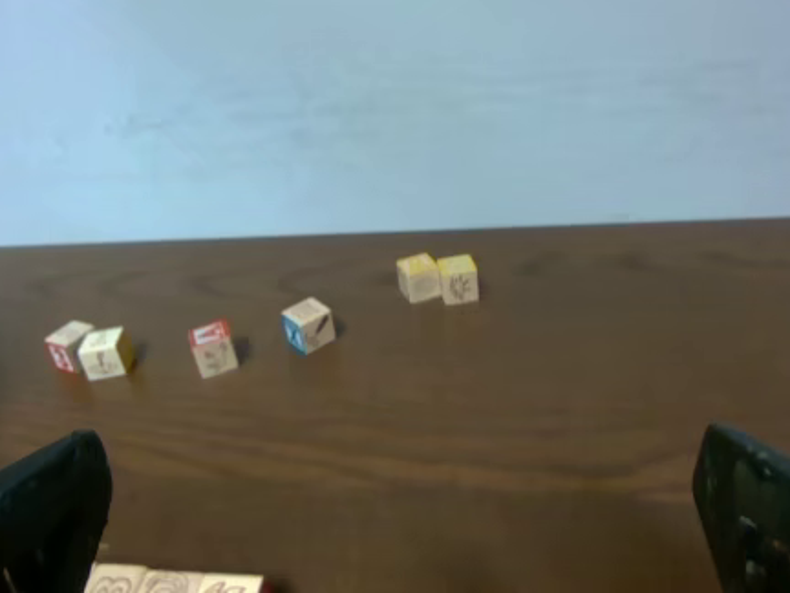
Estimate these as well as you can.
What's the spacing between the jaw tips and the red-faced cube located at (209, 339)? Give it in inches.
15.2 in.

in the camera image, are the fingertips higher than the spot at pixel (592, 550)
Yes.

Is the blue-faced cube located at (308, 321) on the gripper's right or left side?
Left.

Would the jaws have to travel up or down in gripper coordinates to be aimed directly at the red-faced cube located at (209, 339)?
Down.

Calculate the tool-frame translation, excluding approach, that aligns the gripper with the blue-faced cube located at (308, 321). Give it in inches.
2.6 in to the left, then 6.3 in down.

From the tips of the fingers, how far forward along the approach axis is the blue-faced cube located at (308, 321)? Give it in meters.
0.325 m.

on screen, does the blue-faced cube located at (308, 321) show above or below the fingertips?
Above.

